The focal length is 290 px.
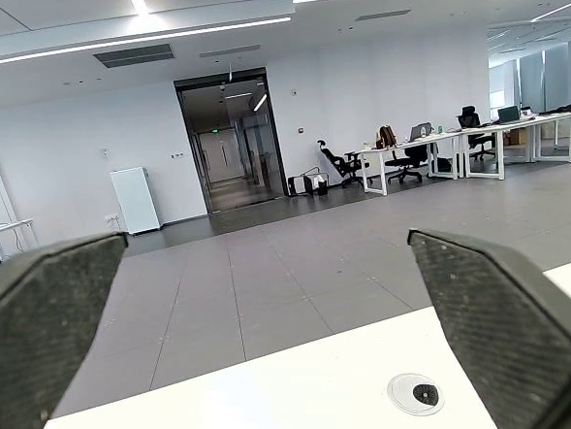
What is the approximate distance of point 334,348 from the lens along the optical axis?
43.2 centimetres

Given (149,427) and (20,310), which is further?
(149,427)

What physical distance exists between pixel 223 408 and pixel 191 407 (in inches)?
1.80

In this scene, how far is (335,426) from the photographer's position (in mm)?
308

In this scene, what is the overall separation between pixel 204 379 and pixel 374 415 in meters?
0.242

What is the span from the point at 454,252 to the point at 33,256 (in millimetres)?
98

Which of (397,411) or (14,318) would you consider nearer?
(14,318)

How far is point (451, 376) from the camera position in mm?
349

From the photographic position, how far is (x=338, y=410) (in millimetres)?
329

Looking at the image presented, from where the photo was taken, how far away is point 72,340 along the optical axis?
2.75 inches

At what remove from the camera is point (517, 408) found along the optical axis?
0.178 feet

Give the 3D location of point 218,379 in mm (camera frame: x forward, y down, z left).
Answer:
(414, 239, 97)

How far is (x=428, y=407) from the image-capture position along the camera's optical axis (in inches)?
12.25

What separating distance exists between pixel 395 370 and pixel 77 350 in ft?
1.304

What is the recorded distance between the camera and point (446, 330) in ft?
0.258

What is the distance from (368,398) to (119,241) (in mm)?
357

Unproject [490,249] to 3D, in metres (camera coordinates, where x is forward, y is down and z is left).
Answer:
(0.065, 0.008, -0.045)

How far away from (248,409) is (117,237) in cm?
35.2

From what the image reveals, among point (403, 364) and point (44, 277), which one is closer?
point (44, 277)

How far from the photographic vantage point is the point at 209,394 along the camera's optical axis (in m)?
0.388

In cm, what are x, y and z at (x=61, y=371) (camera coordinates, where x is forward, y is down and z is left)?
(6.6, 3.6, 5.2)
